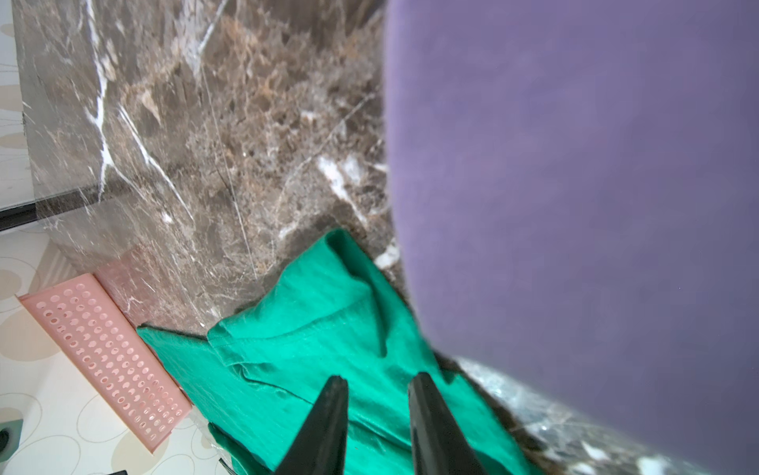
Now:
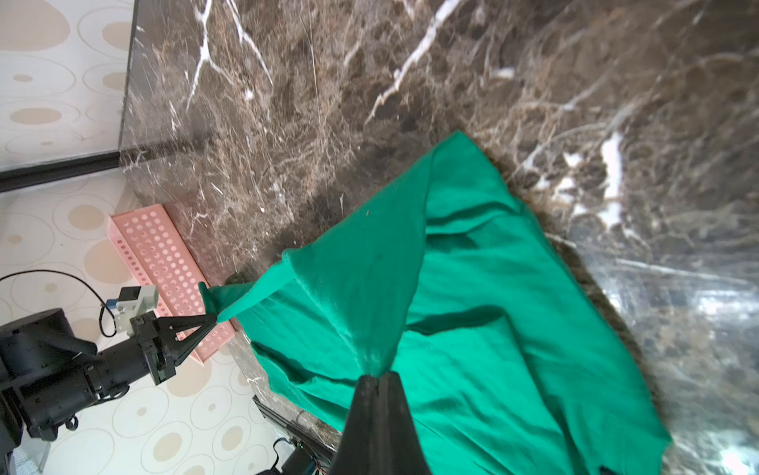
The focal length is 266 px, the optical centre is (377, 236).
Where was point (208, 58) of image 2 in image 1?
[112, 164]
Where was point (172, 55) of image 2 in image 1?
[70, 144]
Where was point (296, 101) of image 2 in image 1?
[224, 247]
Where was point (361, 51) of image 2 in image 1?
[300, 233]
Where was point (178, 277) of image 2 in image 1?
[117, 358]
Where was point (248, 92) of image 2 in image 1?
[166, 215]
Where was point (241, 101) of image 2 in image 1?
[159, 221]
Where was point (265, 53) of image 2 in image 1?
[179, 186]
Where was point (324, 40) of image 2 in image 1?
[250, 203]
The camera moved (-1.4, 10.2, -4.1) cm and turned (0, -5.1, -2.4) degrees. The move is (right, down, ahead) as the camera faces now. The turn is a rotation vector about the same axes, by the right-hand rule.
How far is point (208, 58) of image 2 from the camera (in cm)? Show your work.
Same point in image 1: (112, 164)
Lens distortion: small, but non-square pixels can throw off triangulation
Estimated depth ~ 25.6 cm
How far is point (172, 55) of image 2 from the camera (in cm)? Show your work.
Same point in image 1: (70, 144)
Lens distortion: small, but non-square pixels can throw off triangulation
Estimated depth ~ 29.2 cm
